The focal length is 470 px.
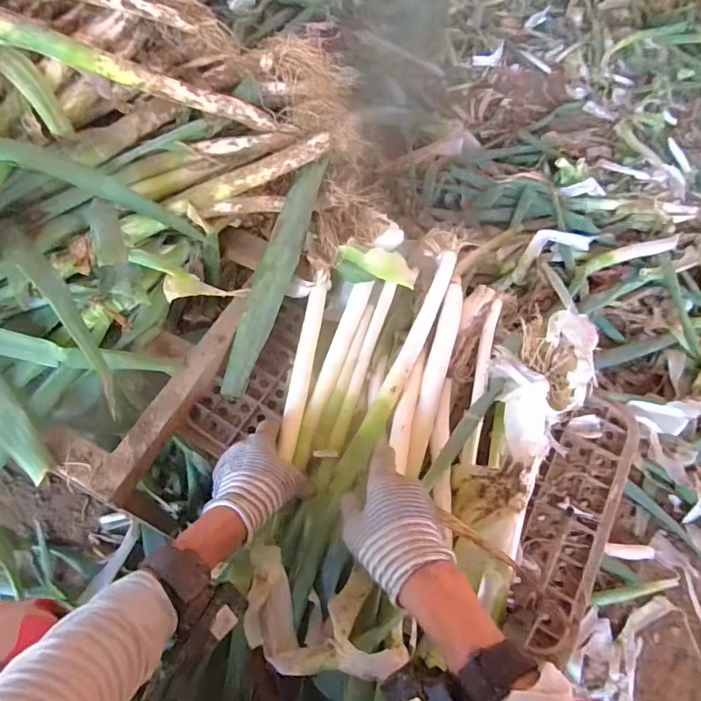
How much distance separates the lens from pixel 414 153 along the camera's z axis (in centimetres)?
114.8

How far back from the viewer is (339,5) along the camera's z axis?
1.44 meters

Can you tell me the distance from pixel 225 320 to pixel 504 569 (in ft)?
1.30

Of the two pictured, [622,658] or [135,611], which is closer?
[135,611]

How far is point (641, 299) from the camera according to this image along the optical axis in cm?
107.2

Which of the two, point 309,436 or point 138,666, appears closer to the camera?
point 138,666

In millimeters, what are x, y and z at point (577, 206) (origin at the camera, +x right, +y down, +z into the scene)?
(543, -345, 1177)

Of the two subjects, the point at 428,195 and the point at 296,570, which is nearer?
the point at 296,570

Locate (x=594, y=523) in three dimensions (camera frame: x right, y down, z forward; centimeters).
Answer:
(28.4, 20.4, 56.2)

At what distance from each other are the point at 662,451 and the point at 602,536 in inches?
16.93

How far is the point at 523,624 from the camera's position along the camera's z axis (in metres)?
0.46

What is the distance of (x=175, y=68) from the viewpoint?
571 mm

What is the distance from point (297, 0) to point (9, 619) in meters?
1.65

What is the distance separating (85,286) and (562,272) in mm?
911

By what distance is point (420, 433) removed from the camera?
1.784 ft

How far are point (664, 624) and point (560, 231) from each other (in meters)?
0.76

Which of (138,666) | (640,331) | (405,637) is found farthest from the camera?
(640,331)

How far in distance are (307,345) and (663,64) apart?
1.53m

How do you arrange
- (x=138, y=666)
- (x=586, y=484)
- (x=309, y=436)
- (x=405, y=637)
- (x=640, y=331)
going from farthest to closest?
(x=640, y=331) → (x=586, y=484) → (x=309, y=436) → (x=405, y=637) → (x=138, y=666)

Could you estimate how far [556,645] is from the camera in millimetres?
494

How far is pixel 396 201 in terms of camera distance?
3.626ft

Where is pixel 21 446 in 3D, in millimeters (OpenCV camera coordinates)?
(-316, 92, 433)

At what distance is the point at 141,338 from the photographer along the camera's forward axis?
509 mm
